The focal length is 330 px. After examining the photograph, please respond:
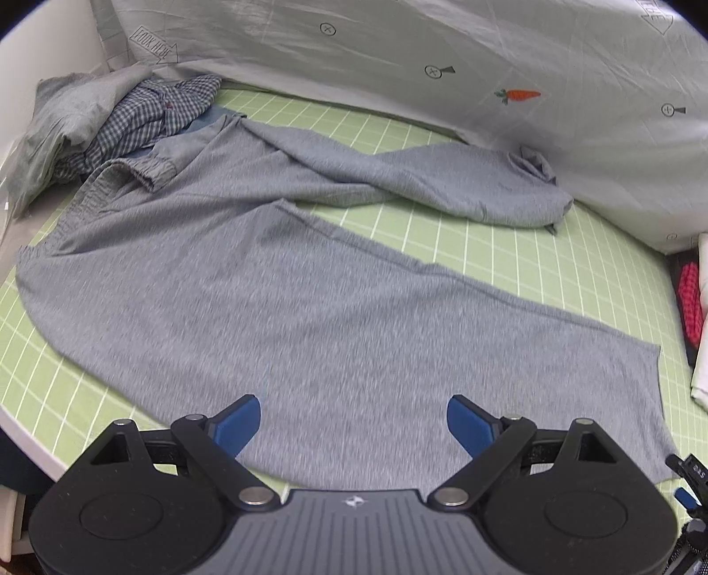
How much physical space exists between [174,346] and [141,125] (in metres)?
0.38

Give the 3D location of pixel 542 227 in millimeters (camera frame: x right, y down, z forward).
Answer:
(304, -148, 444)

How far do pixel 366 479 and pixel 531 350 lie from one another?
0.23 metres

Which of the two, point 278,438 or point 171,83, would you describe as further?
point 171,83

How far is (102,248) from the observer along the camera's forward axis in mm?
308

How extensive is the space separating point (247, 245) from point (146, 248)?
122mm

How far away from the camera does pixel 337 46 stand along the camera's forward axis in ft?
1.36

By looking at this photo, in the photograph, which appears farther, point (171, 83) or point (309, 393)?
point (171, 83)

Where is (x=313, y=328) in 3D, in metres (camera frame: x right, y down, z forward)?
(-0.033, 0.007, 0.303)

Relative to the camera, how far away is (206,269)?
1.028 feet

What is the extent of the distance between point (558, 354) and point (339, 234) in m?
0.29

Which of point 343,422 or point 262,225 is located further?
point 262,225

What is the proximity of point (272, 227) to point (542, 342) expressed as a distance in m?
0.33

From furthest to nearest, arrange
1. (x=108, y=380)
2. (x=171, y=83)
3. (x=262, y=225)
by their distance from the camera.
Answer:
1. (x=171, y=83)
2. (x=262, y=225)
3. (x=108, y=380)

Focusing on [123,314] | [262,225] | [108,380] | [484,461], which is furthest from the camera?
[262,225]

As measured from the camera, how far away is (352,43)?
399 mm

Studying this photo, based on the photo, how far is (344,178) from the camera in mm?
385

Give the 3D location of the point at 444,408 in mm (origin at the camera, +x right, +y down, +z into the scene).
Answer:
(86, 79, 286)

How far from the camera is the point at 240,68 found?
1.592 ft

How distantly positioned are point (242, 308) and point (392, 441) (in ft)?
0.60

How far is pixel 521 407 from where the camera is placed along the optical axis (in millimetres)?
297

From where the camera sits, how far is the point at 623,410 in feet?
1.02

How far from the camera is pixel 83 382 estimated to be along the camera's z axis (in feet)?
0.80
